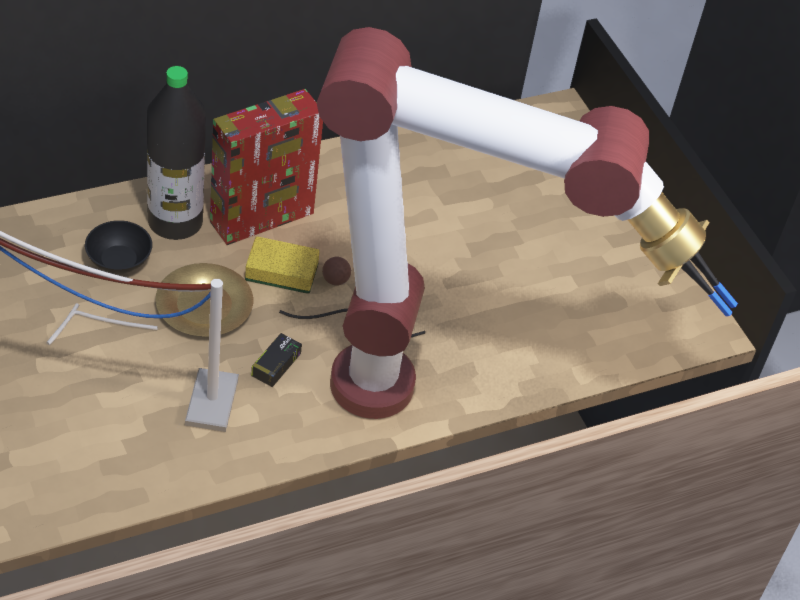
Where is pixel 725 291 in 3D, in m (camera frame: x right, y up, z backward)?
(0.430, 0.011, -2.180)

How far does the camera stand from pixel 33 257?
2220 mm

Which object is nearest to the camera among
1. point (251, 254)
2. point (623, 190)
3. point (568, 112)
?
point (623, 190)

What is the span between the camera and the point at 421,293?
2.344 metres

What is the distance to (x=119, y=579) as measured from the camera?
195.2cm

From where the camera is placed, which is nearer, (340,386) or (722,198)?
(340,386)

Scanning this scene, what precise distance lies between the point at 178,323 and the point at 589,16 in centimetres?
195.1

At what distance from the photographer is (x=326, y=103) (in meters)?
2.006

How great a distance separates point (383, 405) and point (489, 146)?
513 millimetres

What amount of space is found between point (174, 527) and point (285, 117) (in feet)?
2.881

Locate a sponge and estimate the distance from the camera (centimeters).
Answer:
(282, 265), 256.2 centimeters

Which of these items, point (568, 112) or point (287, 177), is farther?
point (568, 112)

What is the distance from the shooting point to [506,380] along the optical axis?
8.220ft

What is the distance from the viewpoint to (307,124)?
252.4 centimetres

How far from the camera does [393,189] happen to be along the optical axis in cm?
213.4

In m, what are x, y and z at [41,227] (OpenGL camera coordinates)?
(-0.567, 0.115, -2.607)

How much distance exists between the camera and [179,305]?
8.291 ft

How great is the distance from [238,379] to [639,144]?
72.5 centimetres

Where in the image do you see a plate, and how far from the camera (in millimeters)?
[199, 318], 2514 millimeters
